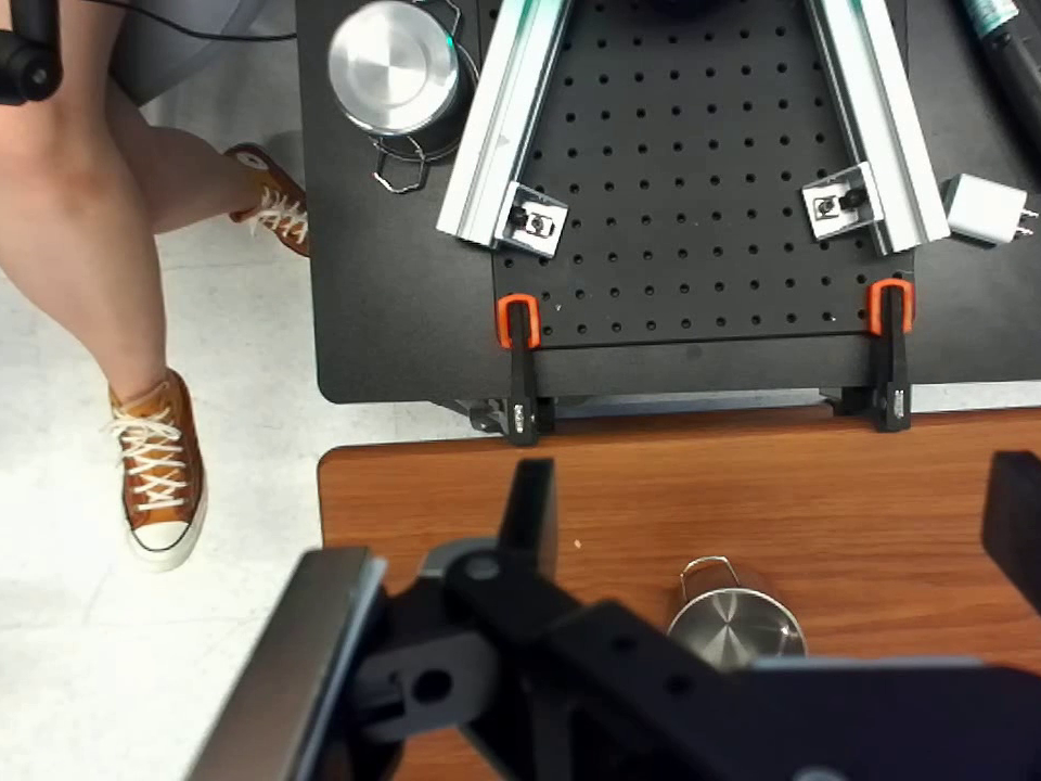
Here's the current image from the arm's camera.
> Judging by the image, how wide do you think the white charger at [989, 207] is in cm?
Roughly 5.5 centimeters.
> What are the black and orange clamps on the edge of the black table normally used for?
They are used to hold things firmly in place, such as fixing a board to a table.
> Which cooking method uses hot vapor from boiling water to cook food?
Steaming
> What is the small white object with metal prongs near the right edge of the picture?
A plug-in charger
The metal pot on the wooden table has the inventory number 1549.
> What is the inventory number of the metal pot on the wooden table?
1549
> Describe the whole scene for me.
A camera looks down on a black table and a brown wooden one, with part of a dark gripper in the foreground. The black table has a perforated board with metal rails and clamps, and shiny metal pots sit on both tables. On the left, someone's bare legs and brown lace-up sneakers show against a pale floor.
> what is distance of the white charger at [989, 207] to the camera
(in cm)
Roughly 56.3 centimeters.
